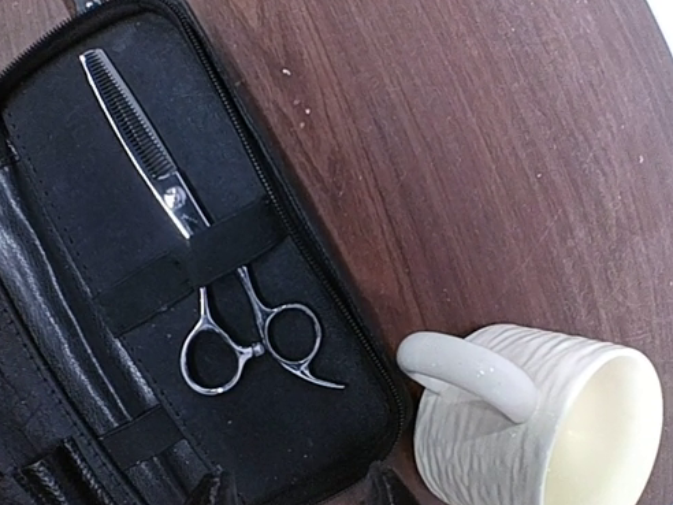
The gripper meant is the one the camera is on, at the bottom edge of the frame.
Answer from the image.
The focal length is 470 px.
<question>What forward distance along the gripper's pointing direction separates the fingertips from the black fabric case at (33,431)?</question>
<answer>Roughly 1.8 in.</answer>
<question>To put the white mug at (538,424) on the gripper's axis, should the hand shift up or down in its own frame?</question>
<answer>It's down in the gripper's frame.</answer>
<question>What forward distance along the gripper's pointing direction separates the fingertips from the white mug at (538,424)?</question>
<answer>Roughly 1.7 in.</answer>
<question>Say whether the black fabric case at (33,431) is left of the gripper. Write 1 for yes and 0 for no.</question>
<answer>1</answer>
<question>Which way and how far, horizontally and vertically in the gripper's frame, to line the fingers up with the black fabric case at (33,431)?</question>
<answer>Move 4.0 in left and 1.5 in down.</answer>
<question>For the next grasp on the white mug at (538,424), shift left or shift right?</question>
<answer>Right, as far as I can tell.</answer>
